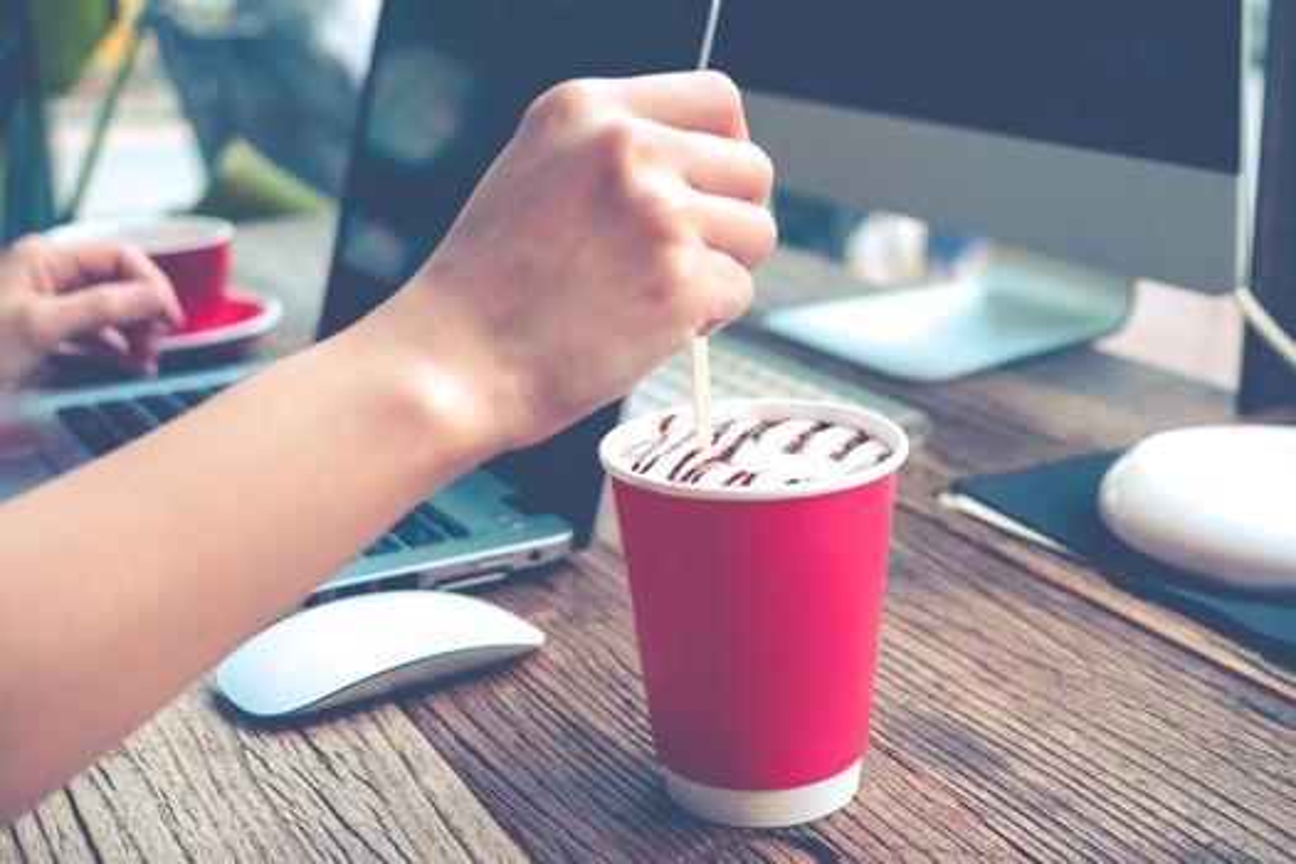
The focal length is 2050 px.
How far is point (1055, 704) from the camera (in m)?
0.615
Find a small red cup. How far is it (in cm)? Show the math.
Pixel: (759, 623)
Opposite edges: (754, 401), (764, 825)
Size in the image = √((764 - 754)² + (825 - 401)²) = 424 px
Real size ≈ 11.4 cm
Distance from the camera = focal length · real size / size in the image = 2050 · 11.4 / 424 = 55.1 cm
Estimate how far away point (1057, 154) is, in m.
0.815
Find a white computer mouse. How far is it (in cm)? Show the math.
Pixel: (369, 650)
Opposite edges: (216, 680), (539, 630)
Size in the image = √((539 - 216)² + (680 - 630)²) = 327 px
Real size ≈ 9.9 cm
Distance from the camera = focal length · real size / size in the image = 2050 · 9.9 / 327 = 62.1 cm
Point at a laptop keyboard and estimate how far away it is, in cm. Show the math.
Pixel: (176, 403)
Opposite edges: (62, 408), (462, 536)
Size in the image = √((462 - 62)² + (536 - 408)²) = 420 px
Real size ≈ 17.2 cm
Distance from the camera = focal length · real size / size in the image = 2050 · 17.2 / 420 = 84.0 cm
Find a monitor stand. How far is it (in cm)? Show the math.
Pixel: (963, 317)
Opposite edges: (771, 332), (1131, 297)
Size in the image = √((1131 - 771)² + (332 - 297)²) = 362 px
Real size ≈ 17.2 cm
Distance from the camera = focal length · real size / size in the image = 2050 · 17.2 / 362 = 97.4 cm
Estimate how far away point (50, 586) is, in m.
0.501
